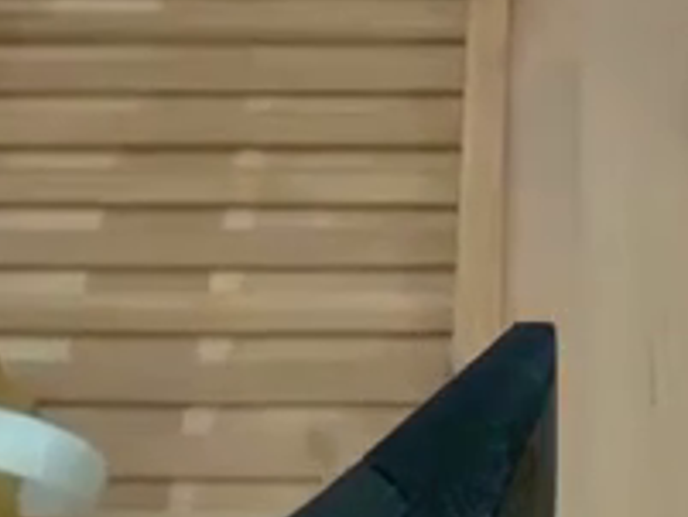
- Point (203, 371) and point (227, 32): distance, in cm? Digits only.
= 15.8
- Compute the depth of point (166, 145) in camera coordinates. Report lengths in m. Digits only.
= 0.477
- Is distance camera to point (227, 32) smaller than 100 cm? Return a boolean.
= true
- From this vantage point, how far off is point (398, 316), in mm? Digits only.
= 425
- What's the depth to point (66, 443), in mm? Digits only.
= 333
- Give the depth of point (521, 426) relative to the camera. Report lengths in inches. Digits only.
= 3.2
